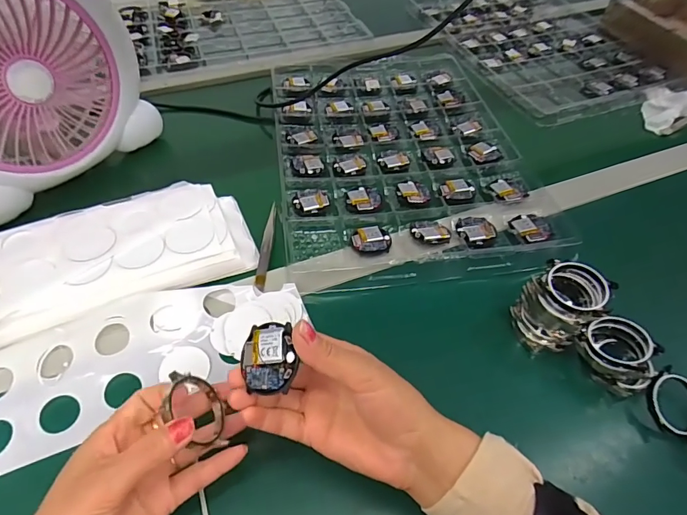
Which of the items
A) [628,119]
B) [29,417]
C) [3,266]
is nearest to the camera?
[29,417]

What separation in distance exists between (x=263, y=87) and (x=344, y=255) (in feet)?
1.21

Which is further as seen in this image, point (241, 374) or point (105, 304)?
point (105, 304)

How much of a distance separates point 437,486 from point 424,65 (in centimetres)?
63.8

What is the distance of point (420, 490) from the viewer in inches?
10.38

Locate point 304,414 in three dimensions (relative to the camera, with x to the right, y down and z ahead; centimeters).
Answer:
(-2.6, 10.4, 28.7)

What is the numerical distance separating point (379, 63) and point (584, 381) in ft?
1.83

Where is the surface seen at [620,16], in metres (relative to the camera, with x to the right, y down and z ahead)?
(0.505, -0.440, 0.789)

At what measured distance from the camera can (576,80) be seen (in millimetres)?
691

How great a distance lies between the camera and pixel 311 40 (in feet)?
2.50

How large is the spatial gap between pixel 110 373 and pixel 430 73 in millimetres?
611

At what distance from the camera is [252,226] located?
0.50 meters

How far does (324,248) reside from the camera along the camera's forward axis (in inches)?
17.75

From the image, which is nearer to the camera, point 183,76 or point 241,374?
point 241,374

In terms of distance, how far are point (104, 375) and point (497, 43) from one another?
0.78 metres

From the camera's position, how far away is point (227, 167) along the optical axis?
1.880 ft

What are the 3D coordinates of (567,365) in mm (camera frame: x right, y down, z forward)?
(198, 96, 383)

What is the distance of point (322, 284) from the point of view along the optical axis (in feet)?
1.38

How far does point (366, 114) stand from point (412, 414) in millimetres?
472

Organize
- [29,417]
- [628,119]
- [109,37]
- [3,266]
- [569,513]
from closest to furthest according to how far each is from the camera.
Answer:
1. [569,513]
2. [29,417]
3. [3,266]
4. [109,37]
5. [628,119]

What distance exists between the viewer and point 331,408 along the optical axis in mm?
288

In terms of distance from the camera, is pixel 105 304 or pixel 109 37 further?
pixel 109 37

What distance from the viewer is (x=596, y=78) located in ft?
2.28
